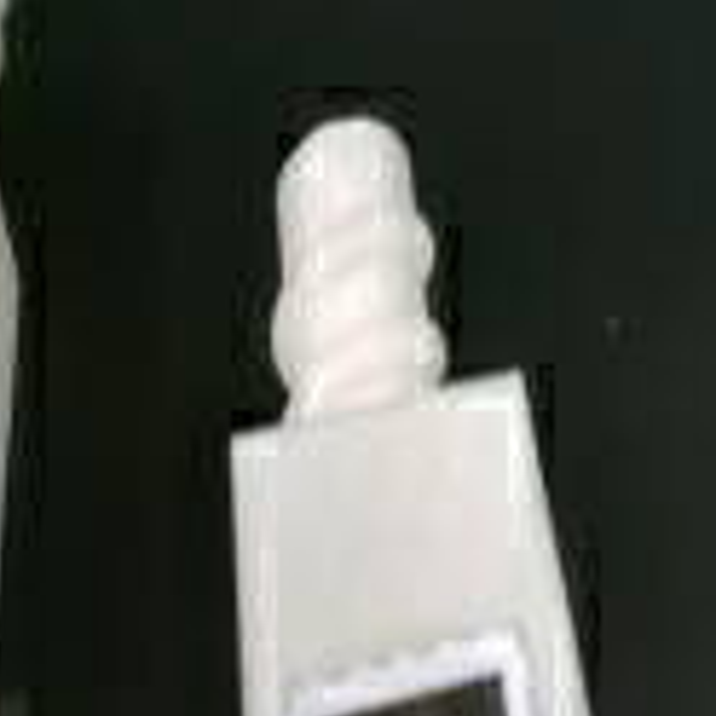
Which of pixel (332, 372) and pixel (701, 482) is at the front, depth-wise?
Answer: pixel (332, 372)
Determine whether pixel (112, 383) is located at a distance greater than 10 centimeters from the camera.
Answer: yes
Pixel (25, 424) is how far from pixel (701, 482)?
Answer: 10.9 centimeters
